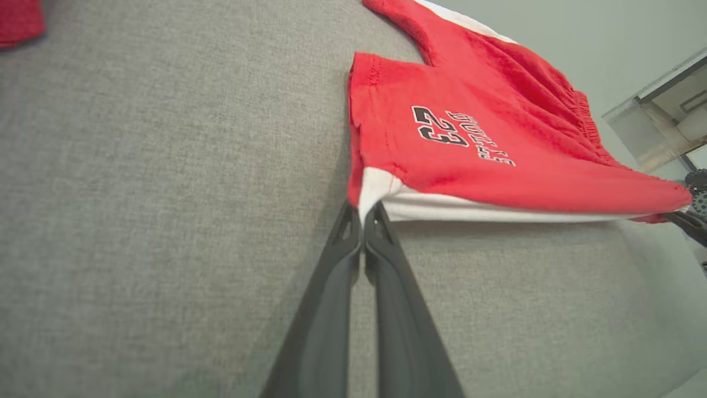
[request] Is the distance from the camera to the spot at (206,338) smaller than the distance from the camera to the spot at (164,47)?
[reply] Yes
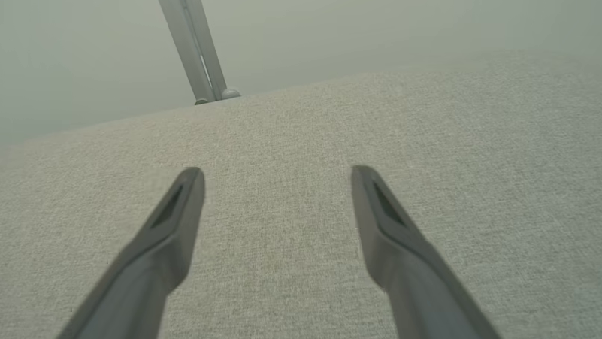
[request] Is the distance from the camera to the spot at (587,162) smaller than the distance from the camera to the spot at (170,138)?
[reply] Yes
